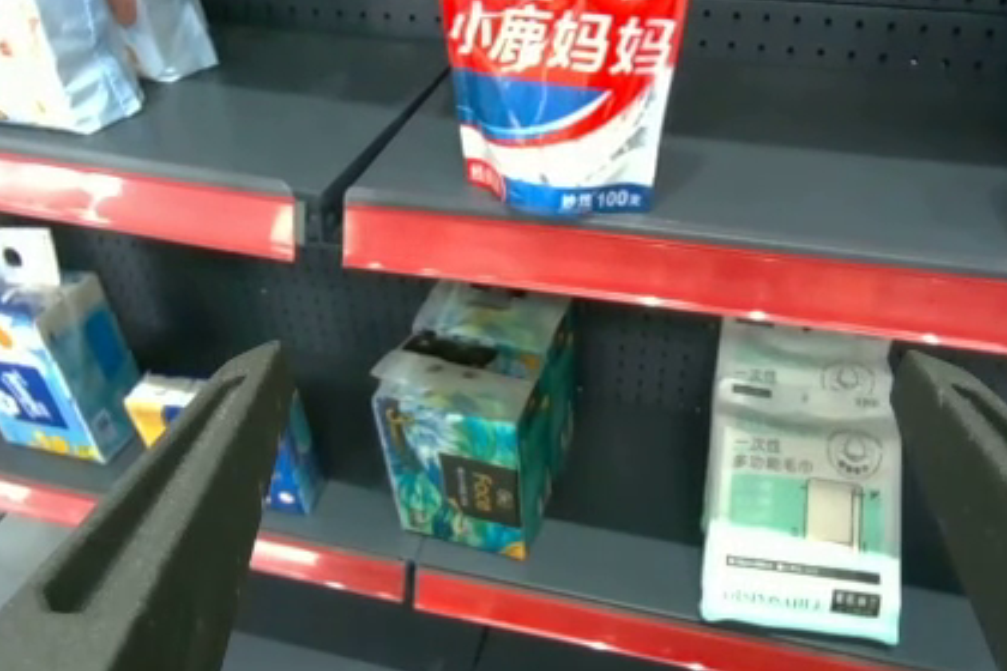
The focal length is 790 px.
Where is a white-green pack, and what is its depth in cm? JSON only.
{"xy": [804, 480], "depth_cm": 70.2}
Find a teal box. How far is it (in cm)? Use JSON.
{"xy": [29, 336], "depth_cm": 69.8}
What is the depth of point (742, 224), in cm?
46.1
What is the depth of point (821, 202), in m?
0.482
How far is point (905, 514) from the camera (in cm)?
79.5
